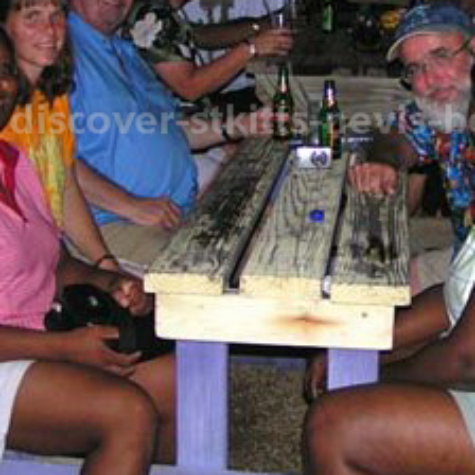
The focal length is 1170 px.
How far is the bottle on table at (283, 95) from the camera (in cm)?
442.6
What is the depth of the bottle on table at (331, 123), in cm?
421.5
